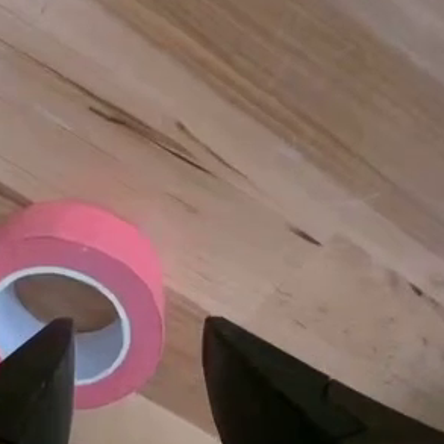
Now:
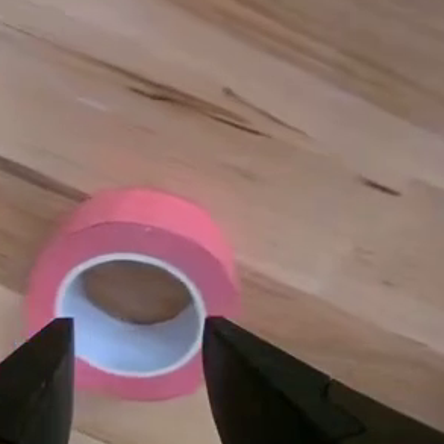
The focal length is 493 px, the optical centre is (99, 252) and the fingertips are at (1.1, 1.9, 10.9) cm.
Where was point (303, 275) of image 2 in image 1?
[228, 307]
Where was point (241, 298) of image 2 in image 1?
[164, 322]
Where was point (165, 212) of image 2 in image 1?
[106, 233]
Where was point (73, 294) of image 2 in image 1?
[7, 297]
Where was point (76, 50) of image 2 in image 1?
[39, 61]
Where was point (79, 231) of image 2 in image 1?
[19, 238]
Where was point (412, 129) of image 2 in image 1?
[342, 190]
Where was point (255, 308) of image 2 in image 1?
[180, 331]
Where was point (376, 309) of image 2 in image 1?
[287, 346]
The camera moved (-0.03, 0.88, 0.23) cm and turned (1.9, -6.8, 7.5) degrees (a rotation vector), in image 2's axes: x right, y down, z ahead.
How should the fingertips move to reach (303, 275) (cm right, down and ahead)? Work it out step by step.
In image 1: (228, 307)
Lens distortion: small
With the camera's turn undone = (228, 307) rotated by (-1.9, 6.8, -7.5) degrees = (301, 304)
Parallax in y = 304 - 275 = 29 px
Pixels from centre = 304 - 252 = 52 px
Depth = (focal length · move down - pixels from centre · move ahead) / parallax = (493 · 0.88 - 52 · 0.23) / 29 = (433.84 - 11.96) / 29 = 421.88 / 29 = 14.5 cm
Right of the camera = (x - centre x) · depth / focal length = (303 - 99) · 14.5 / 493 = 6.0 cm
Down from the camera = (y - centre y) · depth / focal length = (275 - 252) · 14.5 / 493 = 0.7 cm
Offset = (right, down, depth) - fingertips = (6.0, 0.7, 14.5) - (1.1, 1.9, 10.9) = (4.9, -1.2, 3.6) cm
Between the fingers? no
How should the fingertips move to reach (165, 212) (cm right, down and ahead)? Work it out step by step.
In image 1: (106, 233)
Lens distortion: small
With the camera's turn undone = (106, 233) rotated by (-1.9, 6.8, -7.5) degrees = (163, 245)
Parallax in y = 245 - 212 = 33 px
Pixels from centre = 245 - 252 = -7 px
Depth = (focal length · move down - pixels from centre · move ahead) / parallax = (493 · 0.88 - (-7) · 0.23) / 33 = (433.84 - (-1.61)) / 33 = 435.45 / 33 = 13.2 cm
Right of the camera = (x - centre x) · depth / focal length = (165 - 99) · 13.2 / 493 = 1.8 cm
Down from the camera = (y - centre y) · depth / focal length = (212 - 252) · 13.2 / 493 = -1.1 cm
Offset = (right, down, depth) - fingertips = (1.8, -1.1, 13.2) - (1.1, 1.9, 10.9) = (0.7, -3.0, 2.3) cm
Between the fingers? no
